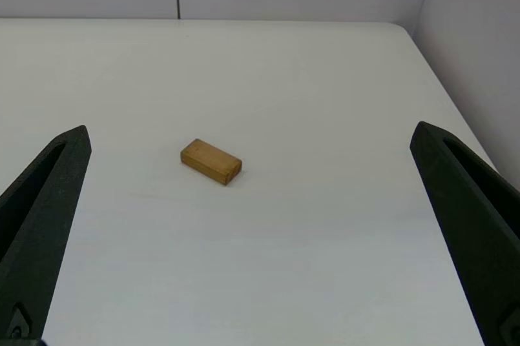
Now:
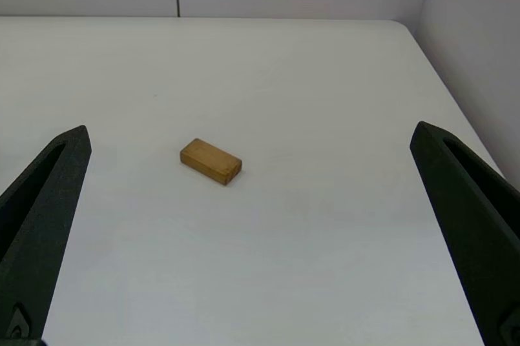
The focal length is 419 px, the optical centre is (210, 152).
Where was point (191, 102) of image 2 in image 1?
[191, 103]
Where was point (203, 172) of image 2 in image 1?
[203, 172]
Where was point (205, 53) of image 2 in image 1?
[205, 54]
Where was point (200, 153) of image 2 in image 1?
[200, 153]
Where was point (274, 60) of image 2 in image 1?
[274, 61]
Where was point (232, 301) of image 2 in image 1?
[231, 301]
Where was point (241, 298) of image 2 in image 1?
[241, 297]
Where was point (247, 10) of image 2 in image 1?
[247, 11]
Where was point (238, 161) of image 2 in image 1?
[238, 161]
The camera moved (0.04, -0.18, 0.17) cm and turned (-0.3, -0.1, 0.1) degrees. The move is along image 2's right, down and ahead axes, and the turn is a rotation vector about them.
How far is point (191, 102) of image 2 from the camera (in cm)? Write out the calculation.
Match in image 1: (191, 103)
Lens distortion: small
Without the rotation = (191, 103) rotated by (0.3, 0.1, -0.1) degrees = (192, 101)
Shift in x = 192 - 191 = 1 px, too small to triangulate
Estimated depth: about 49.7 cm
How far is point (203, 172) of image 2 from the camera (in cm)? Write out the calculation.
Match in image 1: (203, 172)
Lens distortion: small
Without the rotation = (203, 172) rotated by (0.3, 0.1, -0.1) degrees = (204, 170)
Shift in y = 170 - 172 = -2 px, too small to triangulate
Estimated depth: about 40.2 cm
